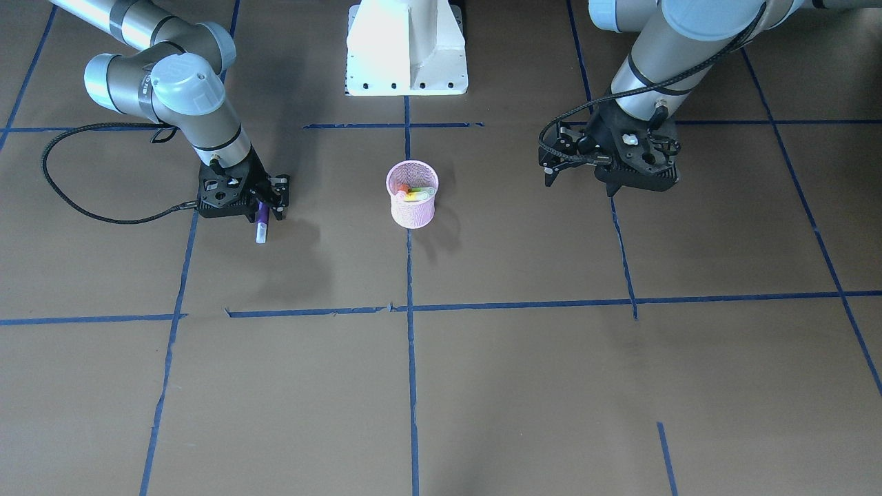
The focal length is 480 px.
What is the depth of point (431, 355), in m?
0.80
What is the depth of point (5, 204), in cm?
87.8
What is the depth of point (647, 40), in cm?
45.4
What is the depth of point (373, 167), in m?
0.95
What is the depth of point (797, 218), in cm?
94.8
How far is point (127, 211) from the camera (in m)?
0.88
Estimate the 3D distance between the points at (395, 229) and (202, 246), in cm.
35.0
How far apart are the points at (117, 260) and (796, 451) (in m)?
1.19
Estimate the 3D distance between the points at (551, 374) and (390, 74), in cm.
70.0
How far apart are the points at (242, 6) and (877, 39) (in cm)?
153.9
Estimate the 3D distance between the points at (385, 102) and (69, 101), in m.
0.65
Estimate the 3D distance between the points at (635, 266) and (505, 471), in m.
0.43
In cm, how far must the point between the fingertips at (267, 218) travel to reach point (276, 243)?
5.1
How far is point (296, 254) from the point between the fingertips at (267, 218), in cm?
9.0
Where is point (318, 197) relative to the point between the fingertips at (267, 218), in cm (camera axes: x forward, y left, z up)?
3.5, -8.6, 4.4
